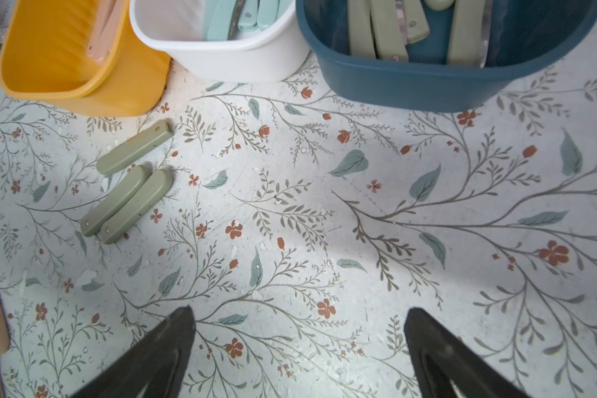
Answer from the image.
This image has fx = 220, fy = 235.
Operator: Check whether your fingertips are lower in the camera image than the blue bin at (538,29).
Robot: Yes.
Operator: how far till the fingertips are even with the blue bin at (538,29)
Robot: 115 millimeters.
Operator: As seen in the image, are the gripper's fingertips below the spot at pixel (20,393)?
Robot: No.
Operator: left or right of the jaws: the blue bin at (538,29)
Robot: Right.
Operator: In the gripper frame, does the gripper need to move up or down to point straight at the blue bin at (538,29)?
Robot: Up.
